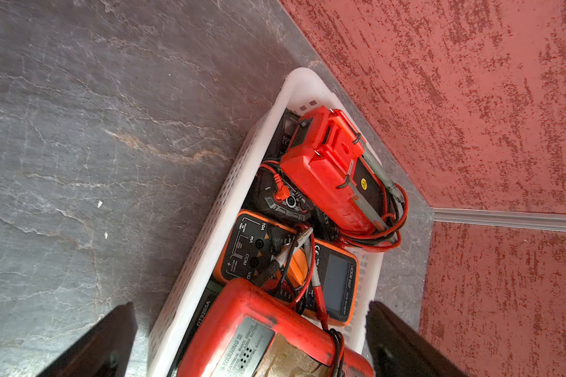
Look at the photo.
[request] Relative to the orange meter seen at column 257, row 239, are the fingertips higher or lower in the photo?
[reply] The fingertips are lower in the photo.
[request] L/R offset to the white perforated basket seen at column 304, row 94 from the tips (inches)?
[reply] Best guess: 2.5 in to the right.
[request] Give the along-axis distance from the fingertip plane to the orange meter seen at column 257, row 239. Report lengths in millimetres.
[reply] About 135 mm, forward only.
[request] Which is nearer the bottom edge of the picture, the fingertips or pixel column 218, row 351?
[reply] Pixel column 218, row 351 is closer to the bottom edge than the fingertips.
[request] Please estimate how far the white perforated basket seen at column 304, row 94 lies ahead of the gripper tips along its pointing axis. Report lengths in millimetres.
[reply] I'd say 225 mm.
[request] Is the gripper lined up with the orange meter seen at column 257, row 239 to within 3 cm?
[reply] No
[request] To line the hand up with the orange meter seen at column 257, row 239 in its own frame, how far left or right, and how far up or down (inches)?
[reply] Move the gripper 0.3 in to the right and 3.1 in down.
